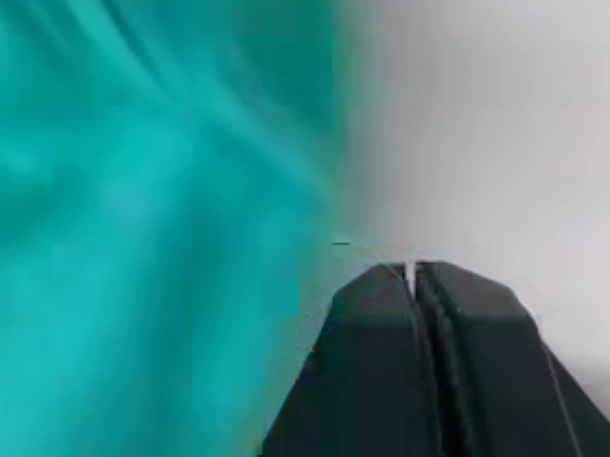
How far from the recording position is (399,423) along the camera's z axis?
68 millimetres

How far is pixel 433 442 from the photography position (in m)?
0.068

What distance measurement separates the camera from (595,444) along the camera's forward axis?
0.067 m

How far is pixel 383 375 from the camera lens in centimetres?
7.2

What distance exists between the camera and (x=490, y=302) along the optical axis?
0.079 m

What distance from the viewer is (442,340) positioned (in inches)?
3.03

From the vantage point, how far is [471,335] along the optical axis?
7.4cm

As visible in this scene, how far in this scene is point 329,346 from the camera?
0.255 ft

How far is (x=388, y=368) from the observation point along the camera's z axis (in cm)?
7.3
